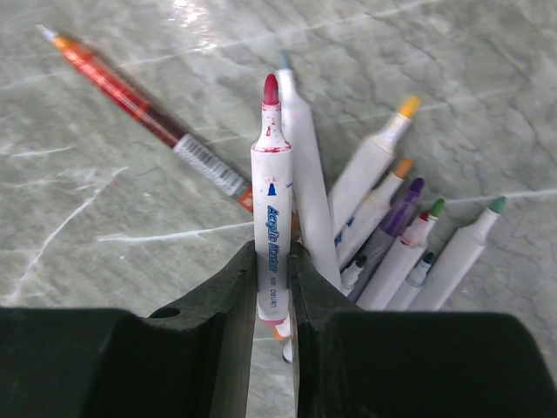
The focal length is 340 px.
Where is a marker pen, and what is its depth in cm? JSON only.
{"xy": [374, 156], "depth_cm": 13.1}
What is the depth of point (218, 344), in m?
0.059
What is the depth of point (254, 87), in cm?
13.1
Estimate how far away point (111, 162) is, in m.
0.155
